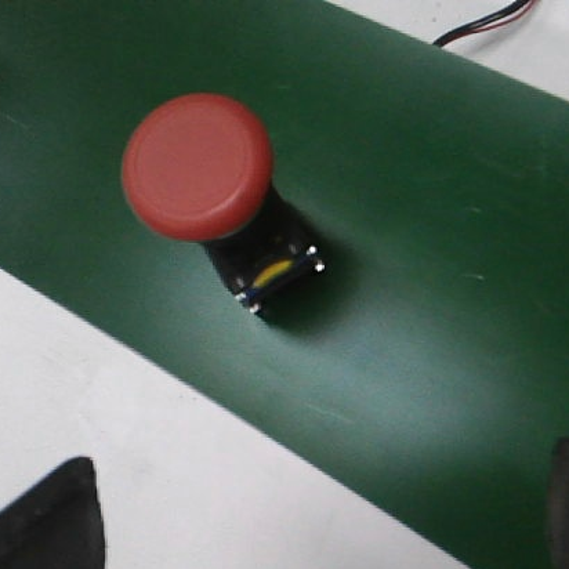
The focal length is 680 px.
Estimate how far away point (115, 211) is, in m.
0.247
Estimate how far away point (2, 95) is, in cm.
27.0
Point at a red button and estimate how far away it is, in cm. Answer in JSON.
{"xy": [198, 162], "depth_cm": 15.9}
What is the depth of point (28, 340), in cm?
31.8
